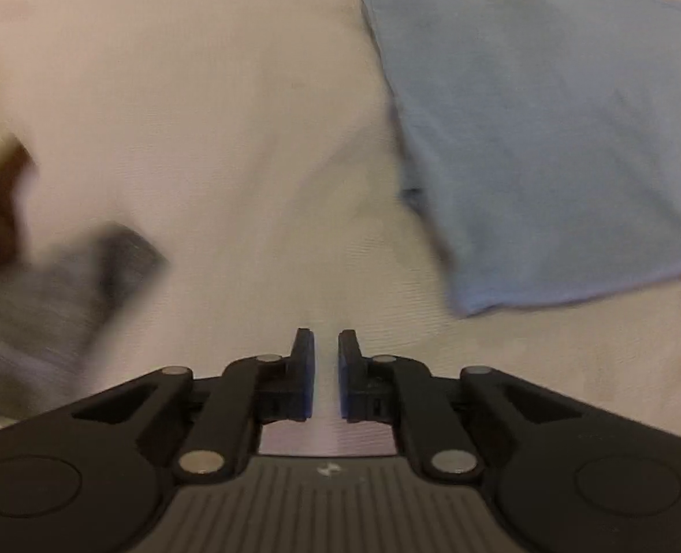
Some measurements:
farther-by the spot at (174, 93) vs the spot at (22, 294) - 6.6 centimeters.
distance the spot at (59, 428) to the spot at (499, 354) - 17.9 centimeters.
3D dist the spot at (22, 294) to the spot at (475, 466) - 25.0 centimeters.
